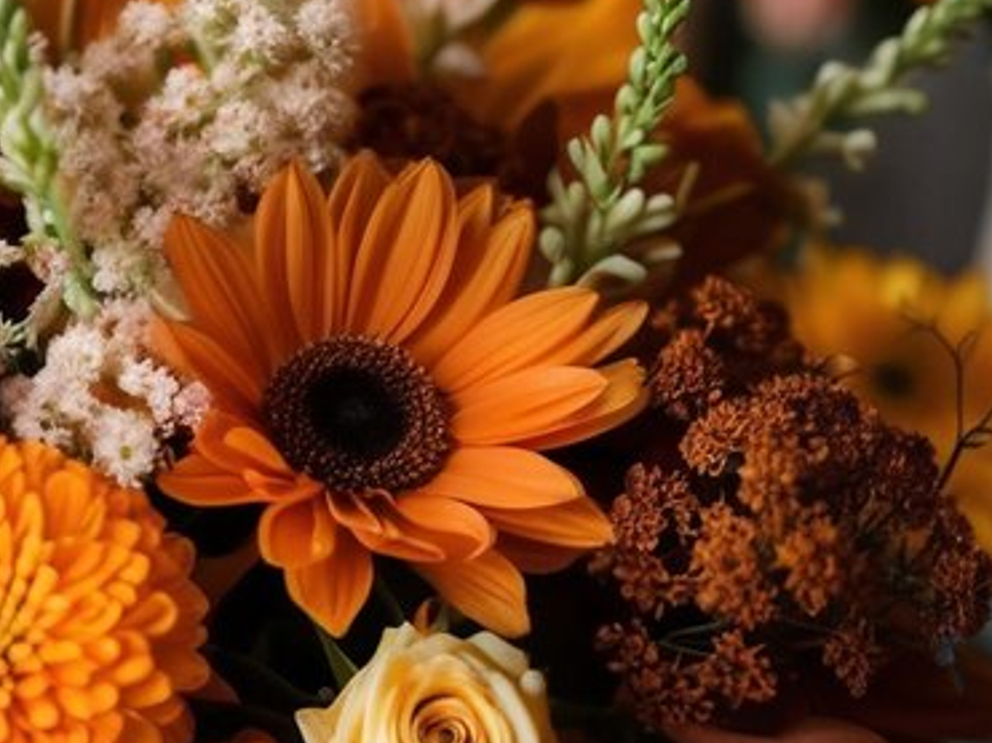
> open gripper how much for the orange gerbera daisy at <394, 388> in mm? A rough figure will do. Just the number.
103
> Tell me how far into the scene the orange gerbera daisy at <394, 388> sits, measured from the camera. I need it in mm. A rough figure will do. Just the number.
887
